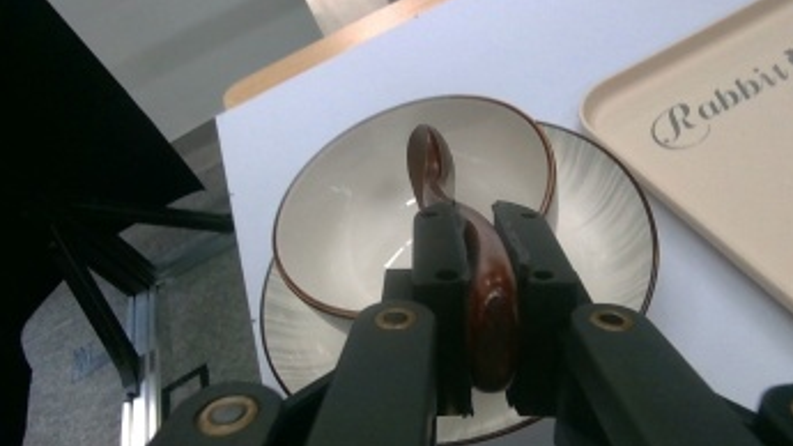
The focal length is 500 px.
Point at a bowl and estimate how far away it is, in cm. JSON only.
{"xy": [341, 233], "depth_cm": 23.2}
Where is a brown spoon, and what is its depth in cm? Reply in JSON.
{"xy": [493, 316], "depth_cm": 8.6}
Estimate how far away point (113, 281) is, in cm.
131.4
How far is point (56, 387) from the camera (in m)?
1.23
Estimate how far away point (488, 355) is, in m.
0.09
